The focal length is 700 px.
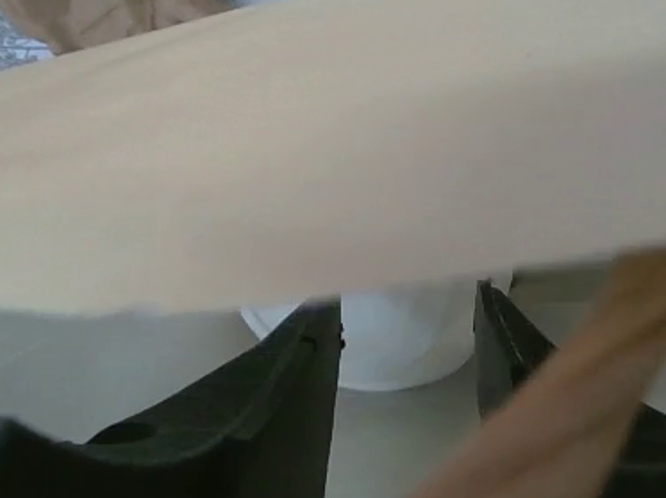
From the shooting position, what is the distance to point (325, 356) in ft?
0.411

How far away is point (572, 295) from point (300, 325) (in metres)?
0.172

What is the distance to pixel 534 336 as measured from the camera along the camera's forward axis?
0.365ft

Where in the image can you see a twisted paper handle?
[556,441]

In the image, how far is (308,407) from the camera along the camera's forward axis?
108 mm

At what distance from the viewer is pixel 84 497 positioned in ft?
0.149

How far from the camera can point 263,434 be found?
79 mm

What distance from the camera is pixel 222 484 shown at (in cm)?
6.3

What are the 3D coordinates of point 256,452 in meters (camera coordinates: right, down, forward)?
(-0.008, 0.021, 0.075)

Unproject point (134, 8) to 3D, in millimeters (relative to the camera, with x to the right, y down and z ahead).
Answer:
(-81, -99, 293)

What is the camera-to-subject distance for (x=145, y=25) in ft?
0.970

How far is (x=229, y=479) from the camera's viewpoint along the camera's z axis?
0.065 m
